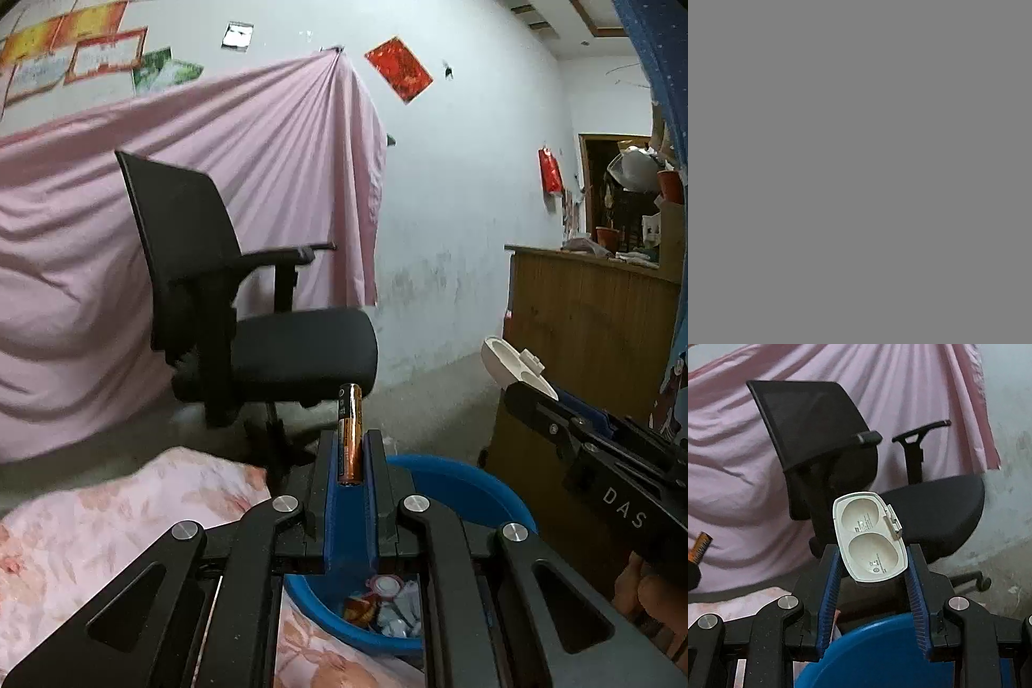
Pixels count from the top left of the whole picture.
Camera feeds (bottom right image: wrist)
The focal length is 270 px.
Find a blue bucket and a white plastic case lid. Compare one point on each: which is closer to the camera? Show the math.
Blue bucket: at (854, 685), depth ≈ 30.1 cm
White plastic case lid: at (870, 540), depth ≈ 12.3 cm
Compare the depths: 12.3 < 30.1
Closer to the camera: white plastic case lid
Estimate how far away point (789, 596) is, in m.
0.081
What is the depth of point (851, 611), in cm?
101.7
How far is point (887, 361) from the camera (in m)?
1.057
